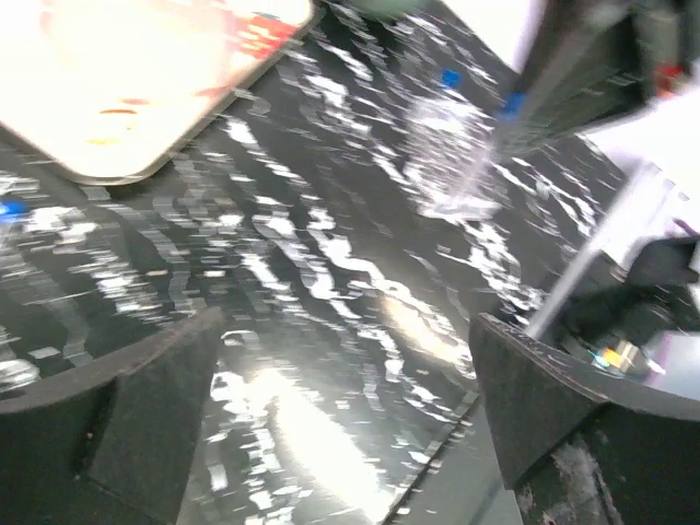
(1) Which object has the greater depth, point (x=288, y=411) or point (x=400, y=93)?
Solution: point (x=400, y=93)
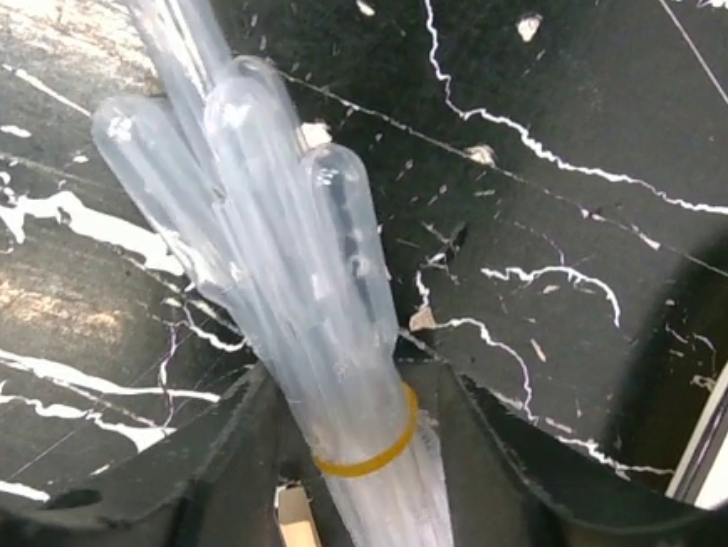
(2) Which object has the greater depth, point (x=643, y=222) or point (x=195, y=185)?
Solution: point (x=643, y=222)
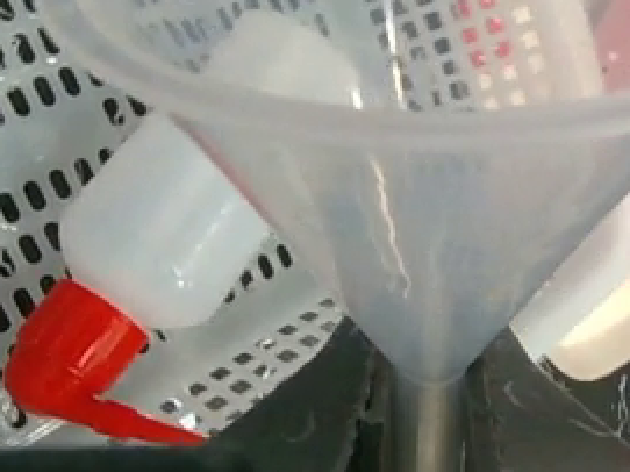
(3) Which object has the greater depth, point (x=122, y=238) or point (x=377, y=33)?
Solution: point (x=122, y=238)
